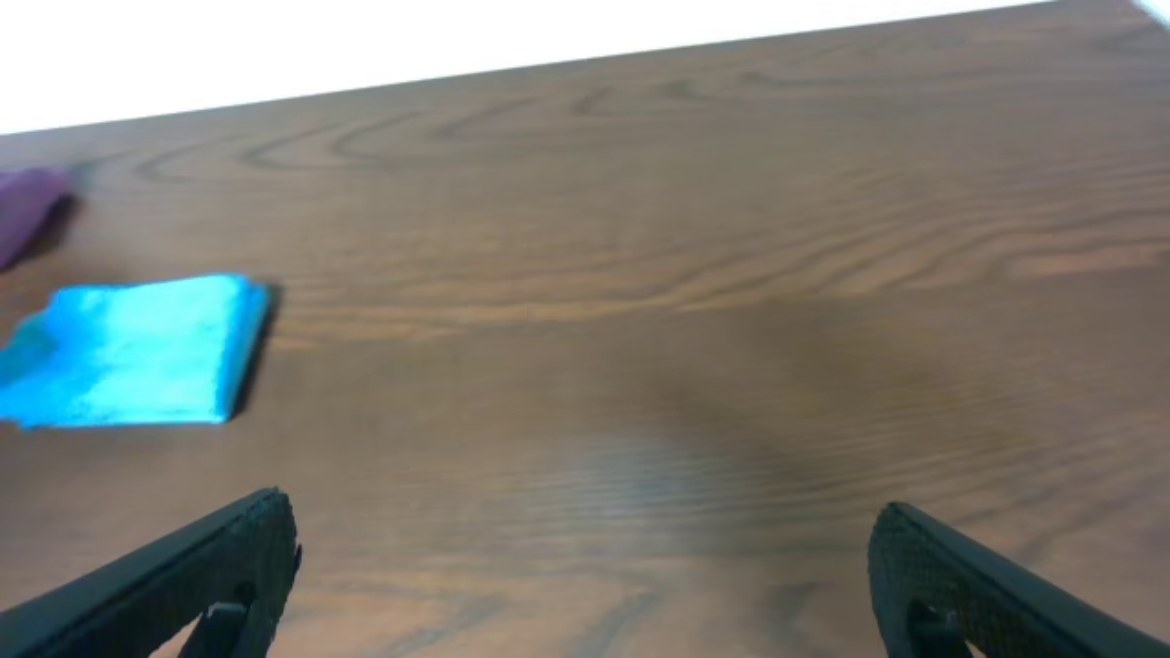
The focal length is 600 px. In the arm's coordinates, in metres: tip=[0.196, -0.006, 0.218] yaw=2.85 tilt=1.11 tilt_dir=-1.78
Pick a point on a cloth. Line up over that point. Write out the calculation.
Cloth: pixel (128, 357)
Spot straight below the gripper: below the picture
Offset right in the picture ≈ -0.329 m
Offset up in the picture ≈ 0.191 m
Picture right, in the arm's axes = (cos(yaw), sin(yaw)) = (cos(2.85), sin(2.85)) = (-0.958, 0.287)
Picture up, in the arm's axes = (-sin(yaw), cos(yaw)) = (-0.287, -0.958)
Move = offset right × picture right + offset up × picture up = -0.329 × (-0.958, 0.287) + 0.191 × (-0.287, -0.958) = (0.260, -0.277) m
Goal = tip + move = (0.196, -0.006) + (0.260, -0.277) = (0.456, -0.283) m
Length of the move = √(0.260² + (-0.277)²) = 0.380 m
Already lined up (within 0.02 m)? 0.380 ≥ 0.02, so no
